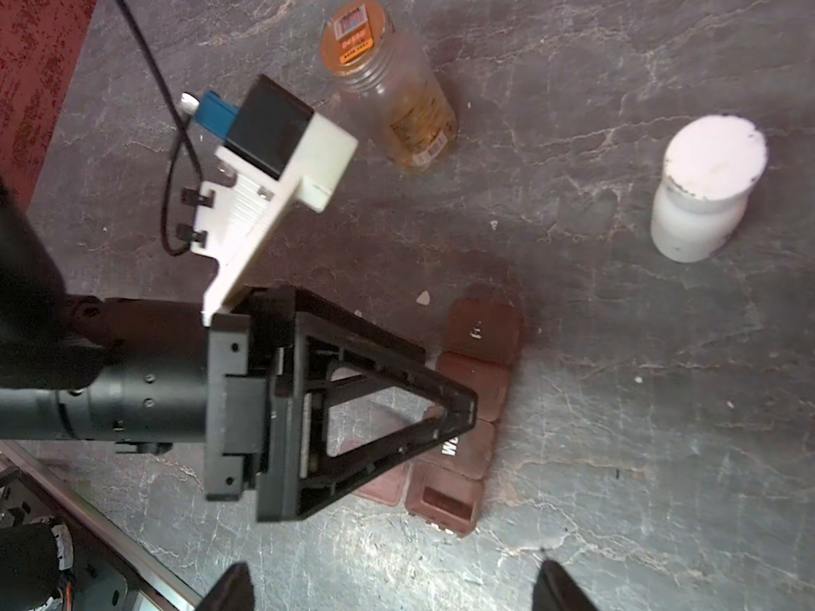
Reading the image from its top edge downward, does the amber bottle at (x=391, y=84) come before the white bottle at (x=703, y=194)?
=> Yes.
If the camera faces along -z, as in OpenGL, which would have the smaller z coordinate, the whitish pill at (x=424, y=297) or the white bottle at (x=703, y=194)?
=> The whitish pill.
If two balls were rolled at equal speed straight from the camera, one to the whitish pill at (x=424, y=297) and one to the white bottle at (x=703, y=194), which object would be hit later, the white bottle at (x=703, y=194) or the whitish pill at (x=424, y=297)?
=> The whitish pill.
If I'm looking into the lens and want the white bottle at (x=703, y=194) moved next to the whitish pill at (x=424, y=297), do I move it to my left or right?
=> Right.
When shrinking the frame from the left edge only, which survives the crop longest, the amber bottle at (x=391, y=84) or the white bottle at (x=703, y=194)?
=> The white bottle.
